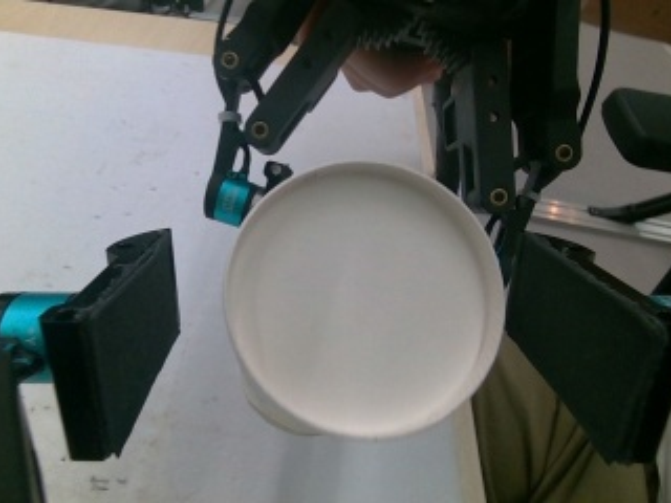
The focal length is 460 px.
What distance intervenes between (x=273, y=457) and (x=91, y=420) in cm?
15.7

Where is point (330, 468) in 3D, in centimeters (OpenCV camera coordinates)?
(-0.3, 10.0, 21.0)

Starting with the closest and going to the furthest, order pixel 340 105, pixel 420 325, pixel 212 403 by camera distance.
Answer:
pixel 420 325 < pixel 212 403 < pixel 340 105

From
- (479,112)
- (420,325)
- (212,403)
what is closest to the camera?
(420,325)

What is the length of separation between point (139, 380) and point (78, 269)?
0.693 feet

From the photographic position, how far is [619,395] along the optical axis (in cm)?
7.4

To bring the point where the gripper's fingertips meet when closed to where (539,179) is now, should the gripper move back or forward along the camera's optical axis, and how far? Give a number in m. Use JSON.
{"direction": "forward", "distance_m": 0.034}

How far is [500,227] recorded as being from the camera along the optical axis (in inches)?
5.84

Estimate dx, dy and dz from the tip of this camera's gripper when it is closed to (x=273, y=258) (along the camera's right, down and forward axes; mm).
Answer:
(-15, -5, -17)

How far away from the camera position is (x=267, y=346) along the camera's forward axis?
0.09 metres

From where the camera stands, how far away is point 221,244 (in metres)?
0.29

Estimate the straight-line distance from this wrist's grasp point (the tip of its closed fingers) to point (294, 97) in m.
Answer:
0.06

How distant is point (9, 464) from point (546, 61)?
0.511ft

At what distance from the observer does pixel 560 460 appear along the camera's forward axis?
1.070 ft

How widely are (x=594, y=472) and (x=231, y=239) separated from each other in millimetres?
279

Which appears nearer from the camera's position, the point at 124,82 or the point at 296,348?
the point at 296,348

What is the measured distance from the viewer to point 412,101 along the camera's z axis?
1.399 ft

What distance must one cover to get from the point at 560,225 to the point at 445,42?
1.21m

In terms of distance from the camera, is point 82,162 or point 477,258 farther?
point 82,162

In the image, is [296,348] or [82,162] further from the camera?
[82,162]

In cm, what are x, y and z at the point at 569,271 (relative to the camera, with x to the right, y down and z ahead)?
(4.3, 0.4, 8.8)

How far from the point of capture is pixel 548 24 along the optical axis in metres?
0.14

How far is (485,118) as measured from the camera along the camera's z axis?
140mm

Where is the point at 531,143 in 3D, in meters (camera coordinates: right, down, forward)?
(0.062, -0.034, 0.149)

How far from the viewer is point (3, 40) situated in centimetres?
40.7

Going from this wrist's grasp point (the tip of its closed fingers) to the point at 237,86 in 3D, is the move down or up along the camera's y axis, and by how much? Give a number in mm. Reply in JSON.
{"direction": "up", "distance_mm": 58}

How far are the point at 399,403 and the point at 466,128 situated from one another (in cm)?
9.3
